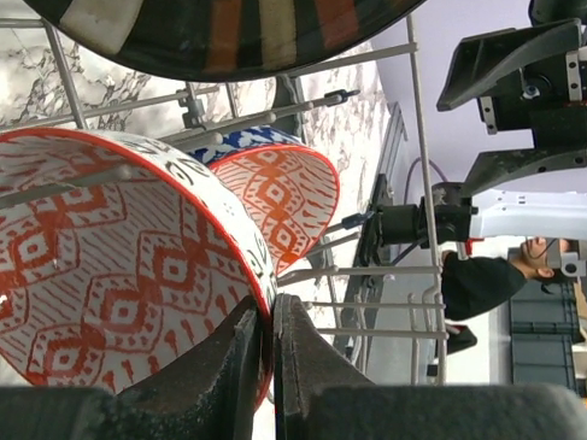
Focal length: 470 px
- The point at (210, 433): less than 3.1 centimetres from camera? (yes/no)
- No
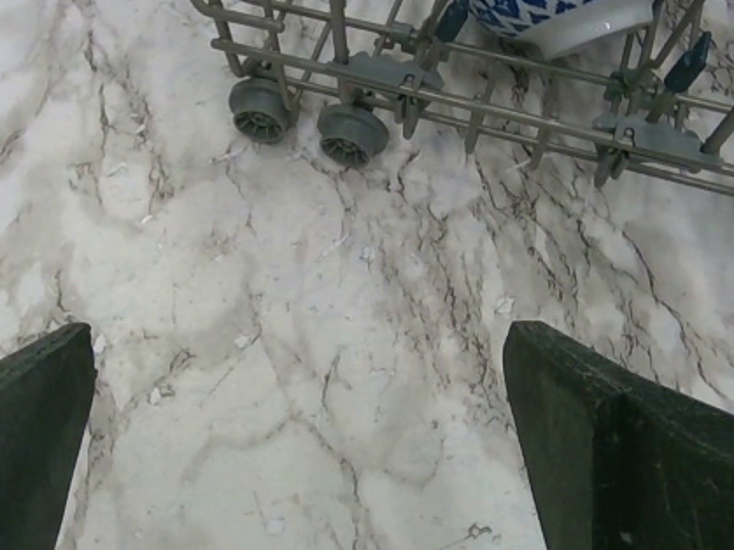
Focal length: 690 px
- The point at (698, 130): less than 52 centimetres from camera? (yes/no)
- Yes
